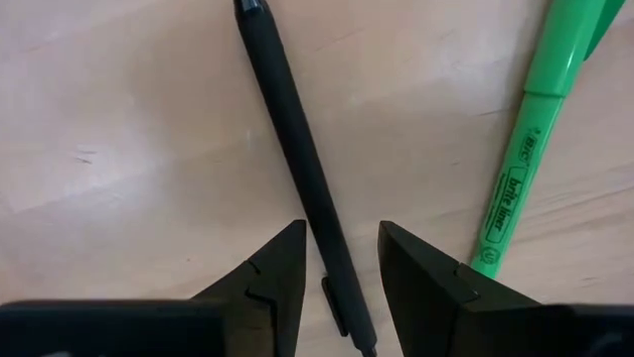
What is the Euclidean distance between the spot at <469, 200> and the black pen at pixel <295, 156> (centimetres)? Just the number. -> 6.3
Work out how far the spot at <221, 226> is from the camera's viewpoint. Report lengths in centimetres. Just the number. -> 11.9
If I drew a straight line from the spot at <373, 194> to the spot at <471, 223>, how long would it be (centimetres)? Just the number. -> 3.8
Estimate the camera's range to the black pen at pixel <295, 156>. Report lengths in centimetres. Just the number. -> 10.3
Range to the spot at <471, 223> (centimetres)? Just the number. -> 11.8
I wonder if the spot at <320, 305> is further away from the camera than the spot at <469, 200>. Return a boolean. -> True
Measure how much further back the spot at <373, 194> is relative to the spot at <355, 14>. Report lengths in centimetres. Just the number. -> 2.2
